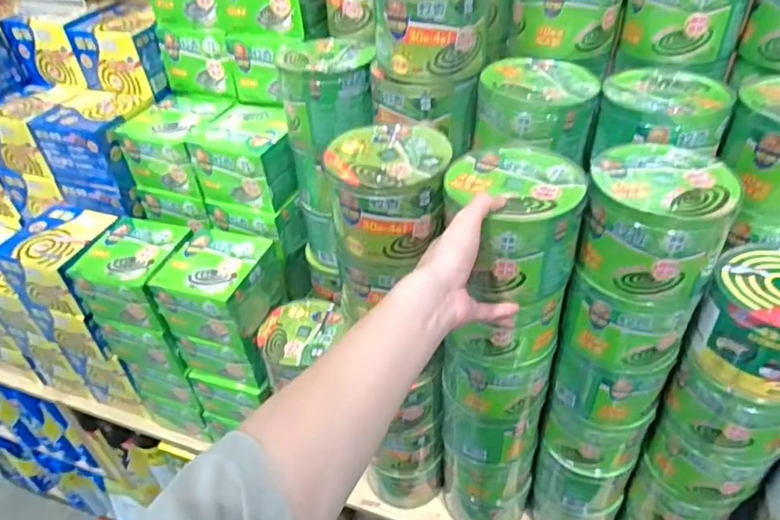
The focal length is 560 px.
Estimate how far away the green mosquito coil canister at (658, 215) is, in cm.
56.1
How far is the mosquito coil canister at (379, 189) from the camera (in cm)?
61.5
